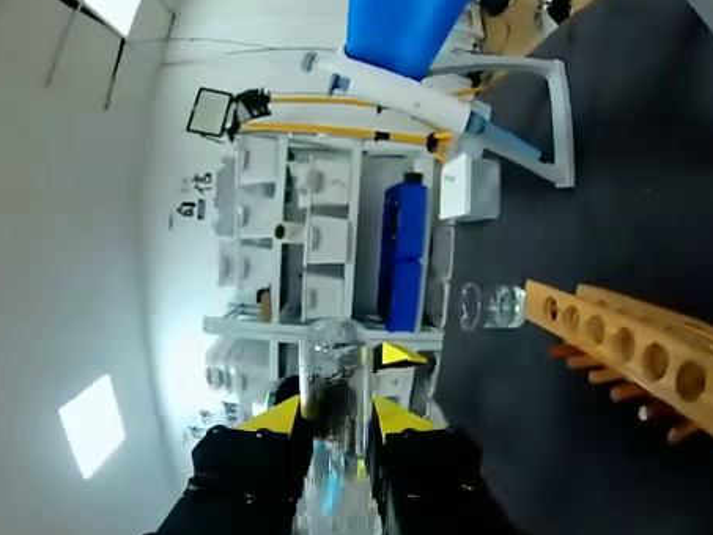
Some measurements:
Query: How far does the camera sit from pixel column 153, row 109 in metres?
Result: about 2.16 m
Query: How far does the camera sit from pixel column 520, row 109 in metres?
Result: about 0.42 m
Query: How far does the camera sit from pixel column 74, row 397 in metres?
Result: about 1.43 m
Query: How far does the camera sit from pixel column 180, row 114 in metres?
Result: about 2.19 m
